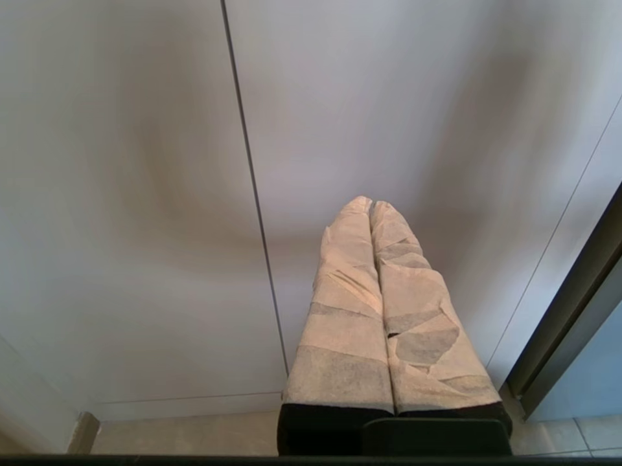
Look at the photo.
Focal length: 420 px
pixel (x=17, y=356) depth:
0.74 meters
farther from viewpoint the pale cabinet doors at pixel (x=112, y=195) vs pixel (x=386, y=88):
the pale cabinet doors at pixel (x=112, y=195)
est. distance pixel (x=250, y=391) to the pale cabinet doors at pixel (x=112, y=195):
0.59 meters
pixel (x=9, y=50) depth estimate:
0.41 meters
